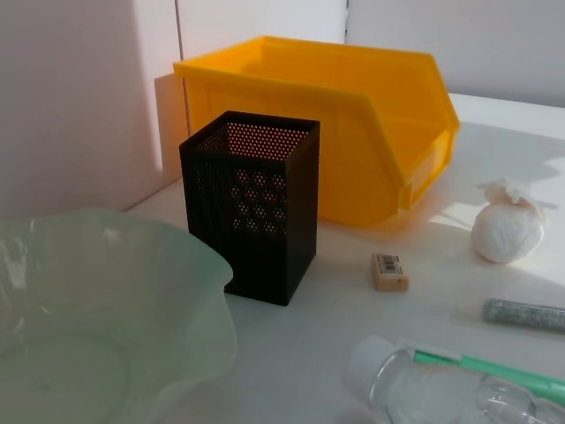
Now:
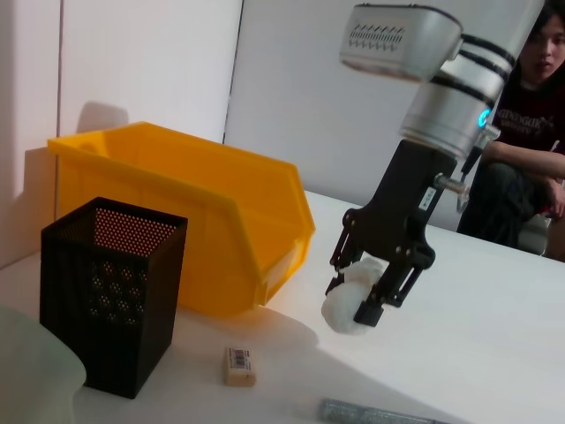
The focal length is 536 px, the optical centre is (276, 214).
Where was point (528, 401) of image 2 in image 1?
out of view
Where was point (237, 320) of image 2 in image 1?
[380, 228]
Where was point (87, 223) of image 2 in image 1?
[220, 138]
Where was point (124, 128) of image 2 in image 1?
[245, 43]
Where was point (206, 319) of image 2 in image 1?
[348, 229]
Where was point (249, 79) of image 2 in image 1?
out of view
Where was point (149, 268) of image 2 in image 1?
[286, 172]
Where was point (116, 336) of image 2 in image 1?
[262, 246]
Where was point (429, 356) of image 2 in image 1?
out of view
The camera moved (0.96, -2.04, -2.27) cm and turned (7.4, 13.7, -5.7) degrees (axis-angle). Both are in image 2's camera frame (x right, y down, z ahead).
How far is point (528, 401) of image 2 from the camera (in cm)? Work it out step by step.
Same point in image 1: out of view, so can't triangulate
Depth by eye ≈ 44.7 cm
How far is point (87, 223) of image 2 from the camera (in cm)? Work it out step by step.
Same point in image 1: (220, 138)
Lens distortion: small
Corrected for the turn = (220, 138) rotated by (-7.4, -13.7, 5.7) degrees = (91, 194)
Parallax in y = 194 − 223 = -29 px
Pixels from centre = 194 − 214 = -20 px
Depth = (focal length × move down − pixels from centre × move ahead) / parallax = (536 × (-2.04) − (-20) × (-2.27)) / (-29) = (-1093.44 − 45.4) / (-29) = -1138.84 / (-29) = 39.3 cm
